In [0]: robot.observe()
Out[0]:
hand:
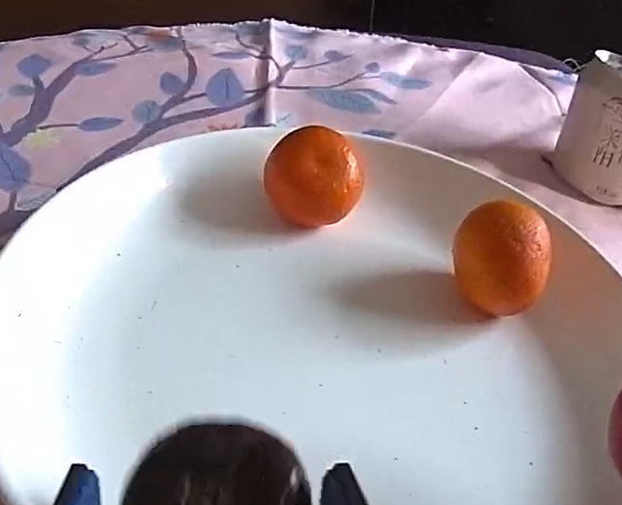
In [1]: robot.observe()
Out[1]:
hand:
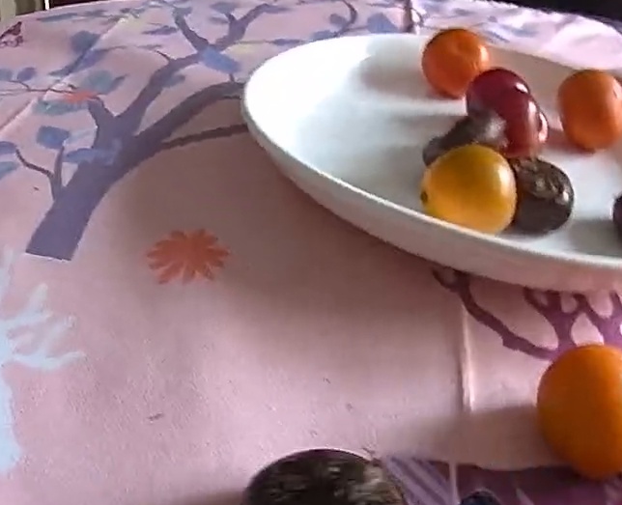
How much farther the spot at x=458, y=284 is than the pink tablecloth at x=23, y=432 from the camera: 66 millimetres.
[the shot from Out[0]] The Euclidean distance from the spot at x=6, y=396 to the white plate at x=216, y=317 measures 89 millimetres.
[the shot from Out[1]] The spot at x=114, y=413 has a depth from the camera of 171 millimetres.
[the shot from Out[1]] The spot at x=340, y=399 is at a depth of 181 millimetres.
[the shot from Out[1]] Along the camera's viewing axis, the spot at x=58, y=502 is 144 millimetres out.
